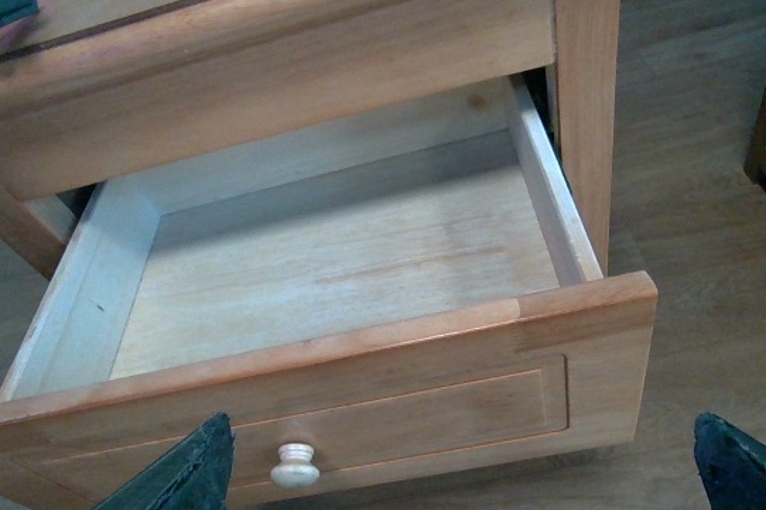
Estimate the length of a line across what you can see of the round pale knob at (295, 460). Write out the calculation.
Real size: about 2.2 cm
Edge pixels: (295, 442), (295, 488)
Size in the image = 488 - 442 = 46 px
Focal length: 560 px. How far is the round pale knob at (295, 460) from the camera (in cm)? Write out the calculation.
Distance from the camera = focal length * real size / size in the image = 560 * 2.2 / 46 = 26.8 cm
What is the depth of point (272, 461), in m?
0.309
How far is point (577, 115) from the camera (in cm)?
37.6
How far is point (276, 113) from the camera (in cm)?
35.5
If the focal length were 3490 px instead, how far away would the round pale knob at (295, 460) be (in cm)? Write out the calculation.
Distance from the camera = focal length * real size / size in the image = 3490 * 2.2 / 46 = 166.9 cm
